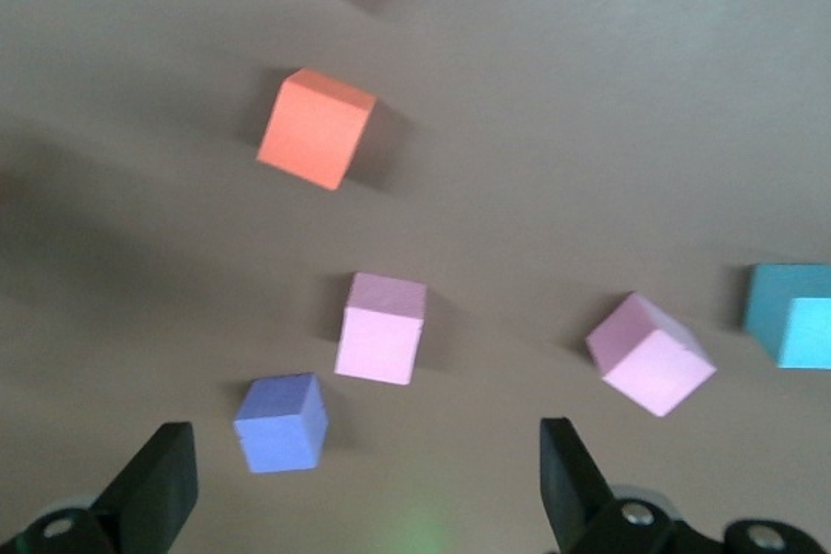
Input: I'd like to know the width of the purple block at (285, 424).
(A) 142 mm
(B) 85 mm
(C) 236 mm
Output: B
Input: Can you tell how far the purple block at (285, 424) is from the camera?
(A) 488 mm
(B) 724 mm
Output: A
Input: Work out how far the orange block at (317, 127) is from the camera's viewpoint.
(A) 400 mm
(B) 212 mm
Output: A
